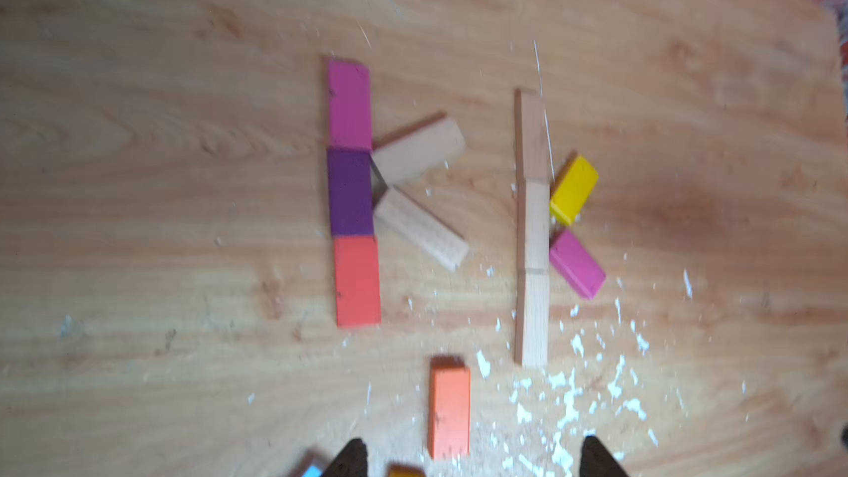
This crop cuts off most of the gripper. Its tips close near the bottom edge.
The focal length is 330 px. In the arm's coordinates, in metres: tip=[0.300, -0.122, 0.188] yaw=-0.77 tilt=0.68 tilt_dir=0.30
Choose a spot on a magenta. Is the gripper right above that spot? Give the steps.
Magenta: at (349, 104)
Spot straight below the gripper: (391, 362)
Offset right in the picture: about -0.037 m
Offset up in the picture: about 0.177 m
Picture right, in the arm's axes = (cos(yaw), sin(yaw)) = (cos(-0.77), sin(-0.77)) = (0.718, -0.696)
Picture up, in the arm's axes = (-sin(yaw), cos(yaw)) = (0.696, 0.718)
Move = offset right * picture right + offset up * picture up = -0.037 * (0.718, -0.696) + 0.177 * (0.696, 0.718) = (0.097, 0.153) m
Goal = tip + move = (0.300, -0.122) + (0.097, 0.153) = (0.397, 0.031) m
Length of the move = sqrt(0.097^2 + 0.153^2) = 0.181 m
Lined up (within 0.02 m)? 0.181 >= 0.02, so no
